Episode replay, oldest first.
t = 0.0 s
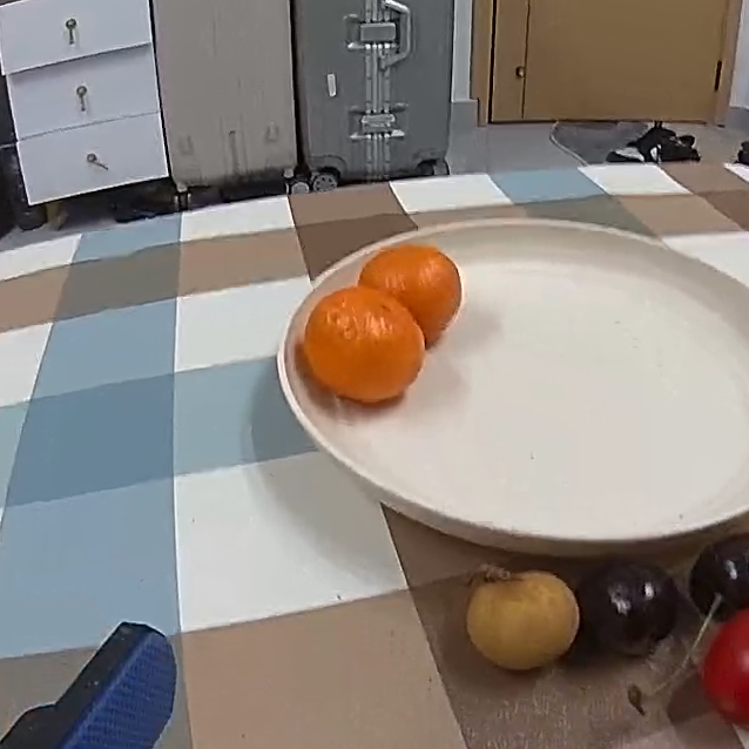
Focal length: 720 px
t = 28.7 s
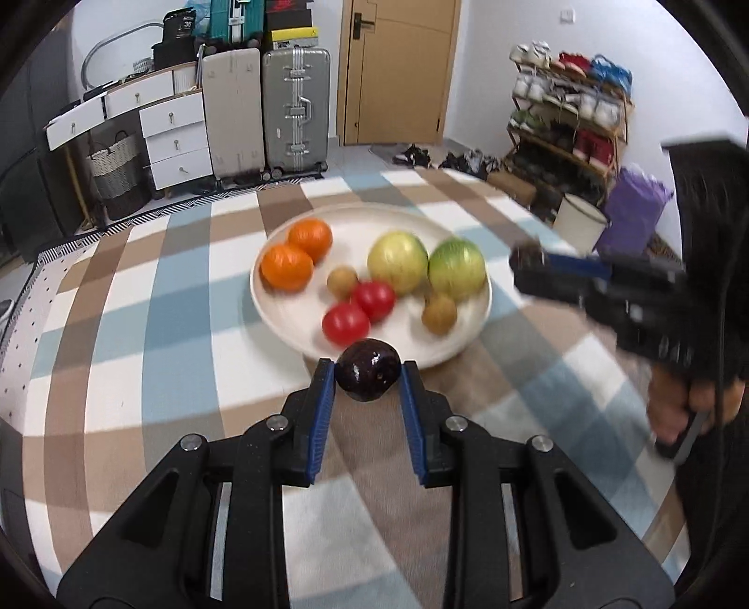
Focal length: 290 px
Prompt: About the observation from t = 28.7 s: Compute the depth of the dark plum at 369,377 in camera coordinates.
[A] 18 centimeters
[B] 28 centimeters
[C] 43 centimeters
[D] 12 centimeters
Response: D

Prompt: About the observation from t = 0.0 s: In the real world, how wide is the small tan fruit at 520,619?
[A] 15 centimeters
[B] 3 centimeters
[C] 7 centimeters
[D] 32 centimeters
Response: B

